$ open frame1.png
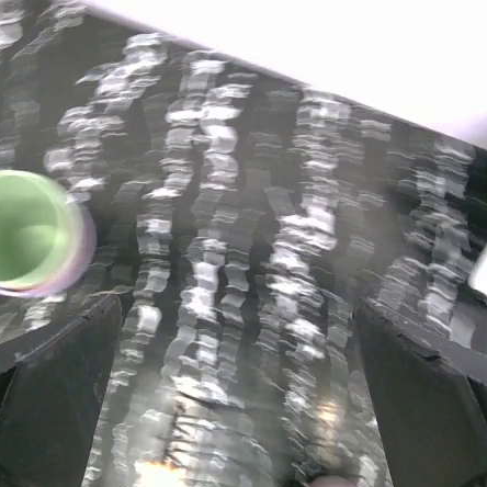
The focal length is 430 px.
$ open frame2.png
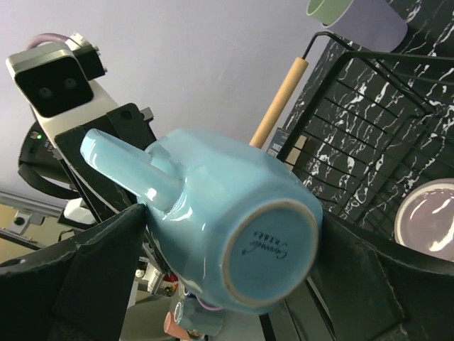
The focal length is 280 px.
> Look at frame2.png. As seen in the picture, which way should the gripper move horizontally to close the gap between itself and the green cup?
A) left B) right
B)
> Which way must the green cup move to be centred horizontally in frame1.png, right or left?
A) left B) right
B)
